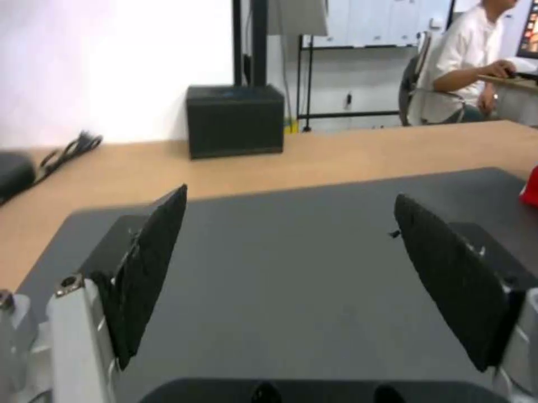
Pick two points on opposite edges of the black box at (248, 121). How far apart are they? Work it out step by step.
Real span ~ 19.6 cm
Opposite edges: (188, 122), (283, 121)
Span in pixels = sqrt((283 - 188)**2 + (122 - 121)**2) = 95 px
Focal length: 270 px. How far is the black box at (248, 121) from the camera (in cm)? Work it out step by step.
Distance = focal length * real span / span in pixels = 270 * 19.6 / 95 = 55.7 cm
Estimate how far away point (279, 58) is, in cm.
282.8
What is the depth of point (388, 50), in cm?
297.9
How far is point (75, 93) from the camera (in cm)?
60.0
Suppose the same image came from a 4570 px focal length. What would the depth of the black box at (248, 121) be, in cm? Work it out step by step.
Distance = focal length * real span / span in pixels = 4570 * 19.6 / 95 = 942.9 cm
